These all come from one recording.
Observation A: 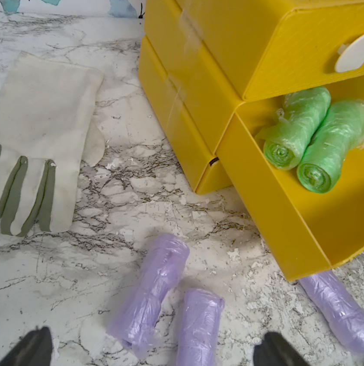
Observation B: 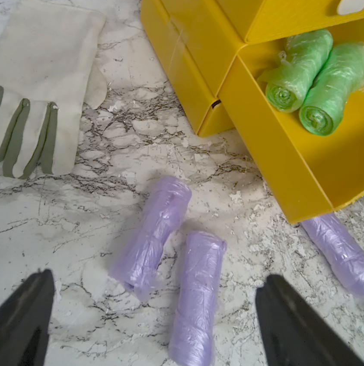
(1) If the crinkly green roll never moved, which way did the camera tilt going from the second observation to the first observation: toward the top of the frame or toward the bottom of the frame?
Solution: toward the top of the frame
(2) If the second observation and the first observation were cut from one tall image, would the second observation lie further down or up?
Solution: down
